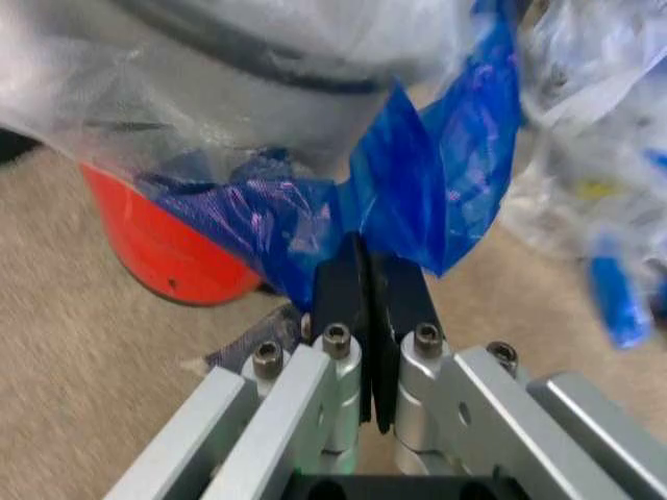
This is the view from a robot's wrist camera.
Distance of point x=603, y=164 from the lens (centimeters)? Round it. -> about 50 cm
Which object lies further away from the lens, point x=73, y=319 or point x=554, y=21? -> point x=554, y=21
Tell me the distance from the camera to point x=110, y=316. Measure in centimeters. Round it. -> about 39 cm
For this image, determine the depth of point x=193, y=379. Measure in centimeters. Round it. -> about 38 cm
Point x=533, y=292 — depth (centimeters)? Round it. -> about 51 cm
